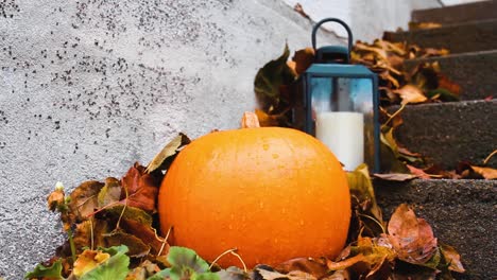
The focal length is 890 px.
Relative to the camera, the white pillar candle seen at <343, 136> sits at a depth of 148 centimetres.
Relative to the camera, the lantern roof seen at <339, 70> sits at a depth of 150 centimetres.
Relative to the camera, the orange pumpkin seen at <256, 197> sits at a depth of 119 centimetres.
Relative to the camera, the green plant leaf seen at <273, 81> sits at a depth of 160 centimetres.
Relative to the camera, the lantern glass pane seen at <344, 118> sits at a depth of 149 centimetres.
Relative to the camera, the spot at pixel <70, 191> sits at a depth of 123 centimetres.
